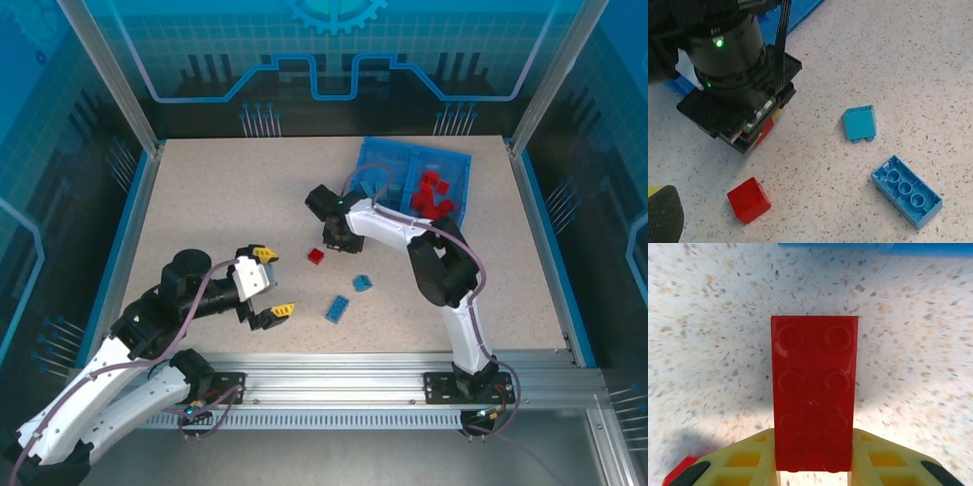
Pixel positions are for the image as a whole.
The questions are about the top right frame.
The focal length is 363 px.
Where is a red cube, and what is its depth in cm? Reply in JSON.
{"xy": [748, 199], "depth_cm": 35.7}
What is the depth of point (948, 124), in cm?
39.3
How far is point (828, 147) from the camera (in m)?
0.405
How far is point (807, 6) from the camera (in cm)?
53.3
